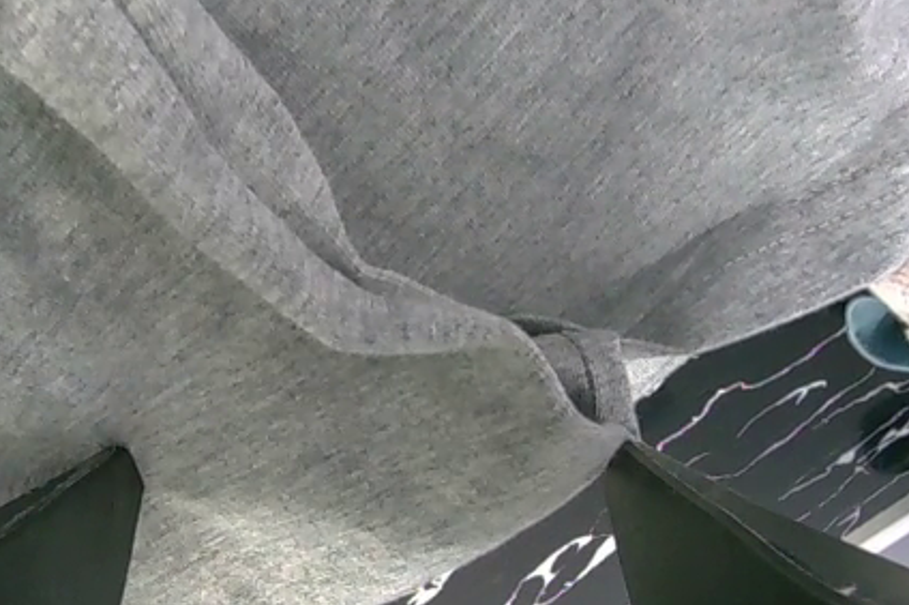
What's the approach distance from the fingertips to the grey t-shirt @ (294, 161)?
0.010 metres
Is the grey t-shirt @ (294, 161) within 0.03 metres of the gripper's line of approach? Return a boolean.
false
